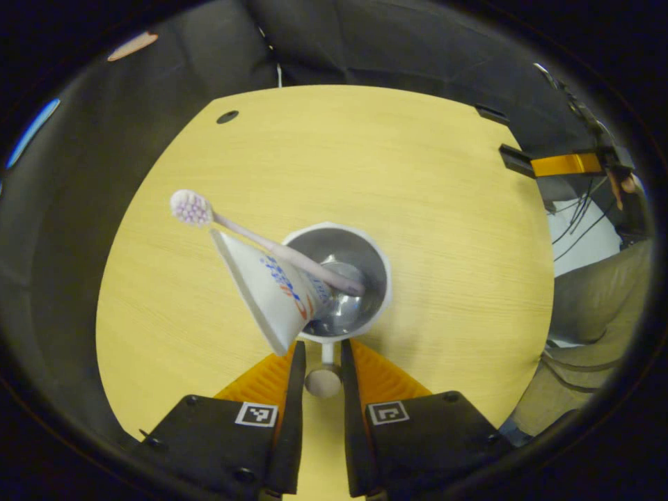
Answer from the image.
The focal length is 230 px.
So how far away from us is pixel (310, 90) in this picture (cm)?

31.6 centimeters

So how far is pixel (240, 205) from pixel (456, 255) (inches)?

9.6 inches

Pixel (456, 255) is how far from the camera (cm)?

20.2 centimeters

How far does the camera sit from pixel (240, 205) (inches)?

9.1 inches

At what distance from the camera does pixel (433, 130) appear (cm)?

26.2 centimeters

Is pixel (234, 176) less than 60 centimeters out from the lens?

yes

